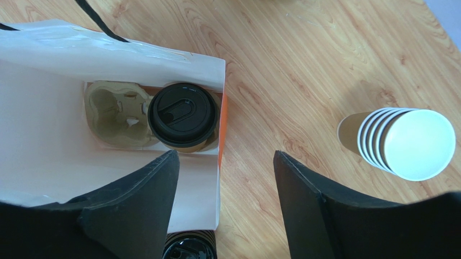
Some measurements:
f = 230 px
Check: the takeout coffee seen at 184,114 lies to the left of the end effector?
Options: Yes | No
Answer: Yes
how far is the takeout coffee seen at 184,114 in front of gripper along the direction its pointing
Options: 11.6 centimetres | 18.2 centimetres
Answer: 11.6 centimetres
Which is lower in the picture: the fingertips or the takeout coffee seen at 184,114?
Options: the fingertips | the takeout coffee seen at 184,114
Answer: the fingertips
